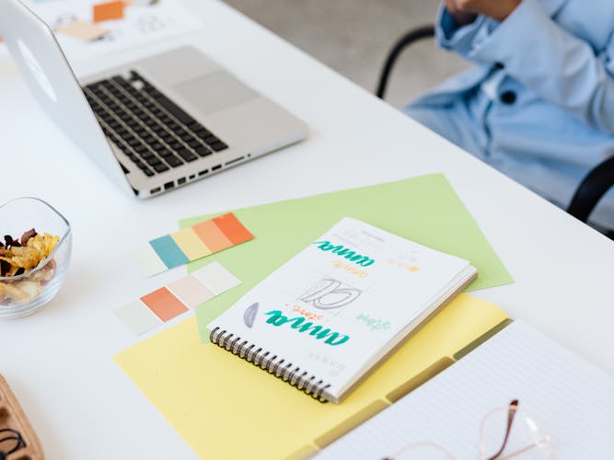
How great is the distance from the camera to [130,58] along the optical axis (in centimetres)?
123

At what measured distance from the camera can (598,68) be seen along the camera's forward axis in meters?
1.15

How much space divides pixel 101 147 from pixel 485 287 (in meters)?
0.49

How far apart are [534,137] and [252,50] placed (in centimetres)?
52

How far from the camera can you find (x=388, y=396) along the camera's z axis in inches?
25.5

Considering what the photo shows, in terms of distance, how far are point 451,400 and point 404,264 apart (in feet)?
0.62

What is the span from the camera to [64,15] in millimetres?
1365

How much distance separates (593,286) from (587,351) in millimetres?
100

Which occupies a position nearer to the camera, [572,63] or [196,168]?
[196,168]

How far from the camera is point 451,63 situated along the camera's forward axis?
9.08 ft

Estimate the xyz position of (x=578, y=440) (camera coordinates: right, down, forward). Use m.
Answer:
(0.22, 0.17, 0.59)

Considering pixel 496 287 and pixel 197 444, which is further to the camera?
pixel 496 287

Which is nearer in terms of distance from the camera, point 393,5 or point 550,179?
point 550,179

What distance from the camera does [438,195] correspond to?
2.98 ft

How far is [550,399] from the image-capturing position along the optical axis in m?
0.62

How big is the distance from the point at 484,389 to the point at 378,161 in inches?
16.6

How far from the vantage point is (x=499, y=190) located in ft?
2.98

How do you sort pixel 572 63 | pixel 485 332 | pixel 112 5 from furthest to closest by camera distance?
pixel 112 5
pixel 572 63
pixel 485 332

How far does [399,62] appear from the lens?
2734 mm

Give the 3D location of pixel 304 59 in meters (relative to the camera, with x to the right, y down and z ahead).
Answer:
(0.00, -0.29, 1.23)

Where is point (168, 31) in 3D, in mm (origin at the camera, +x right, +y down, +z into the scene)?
(-252, -363, 1310)

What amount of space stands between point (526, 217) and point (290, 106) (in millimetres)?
412

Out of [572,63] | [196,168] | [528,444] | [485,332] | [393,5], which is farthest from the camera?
[393,5]
